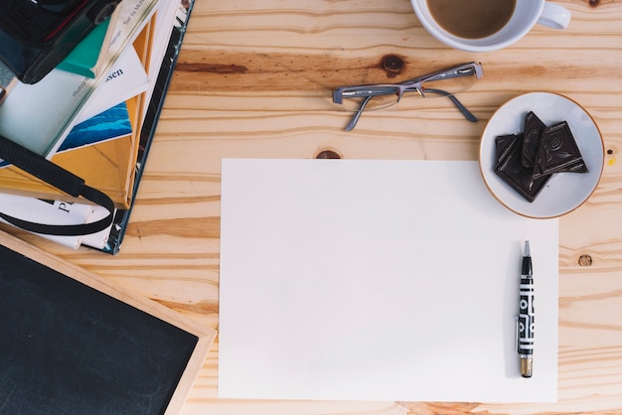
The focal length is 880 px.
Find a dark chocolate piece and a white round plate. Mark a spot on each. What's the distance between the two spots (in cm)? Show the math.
Dark chocolate piece: at (519, 173), depth ~ 75.7 cm
White round plate: at (559, 183), depth ~ 76.4 cm
Gap in the image plane ~ 3.8 cm
Depth gap = 76.4 - 75.7 = 0.7 cm
Total distance = sqrt(gap in the image plane**2 + depth gap**2) = sqrt(3.8**2 + 0.7**2) = 3.9 cm
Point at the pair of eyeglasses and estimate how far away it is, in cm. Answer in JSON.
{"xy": [418, 85], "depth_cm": 76.8}
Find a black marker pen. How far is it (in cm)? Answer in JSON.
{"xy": [526, 315], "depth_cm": 77.5}
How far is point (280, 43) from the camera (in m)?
0.78
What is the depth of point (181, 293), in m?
0.79
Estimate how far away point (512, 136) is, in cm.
76.2
